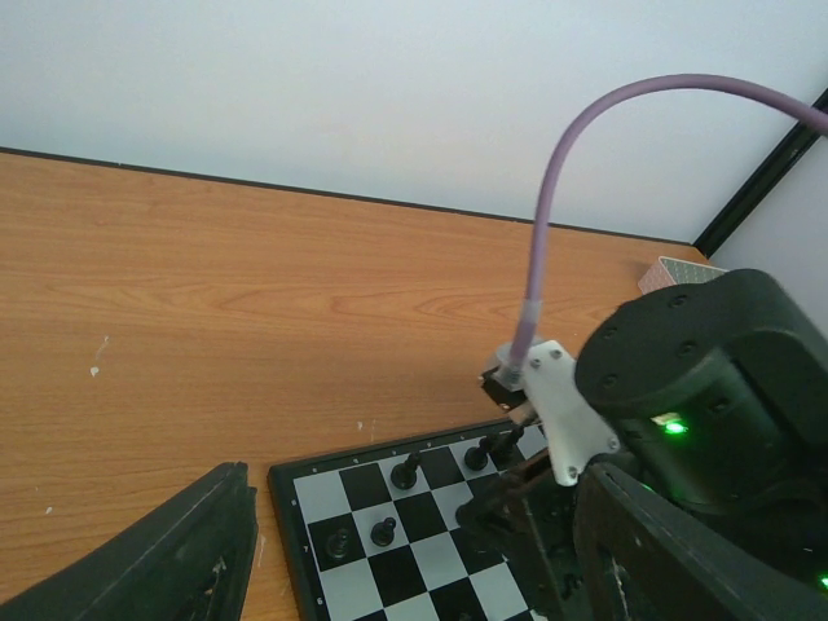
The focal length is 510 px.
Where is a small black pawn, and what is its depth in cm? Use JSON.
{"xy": [338, 542], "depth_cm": 32.7}
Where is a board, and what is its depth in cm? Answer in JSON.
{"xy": [435, 575], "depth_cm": 33.2}
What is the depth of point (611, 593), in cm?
8.1
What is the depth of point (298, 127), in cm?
61.8
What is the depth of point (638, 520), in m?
0.070
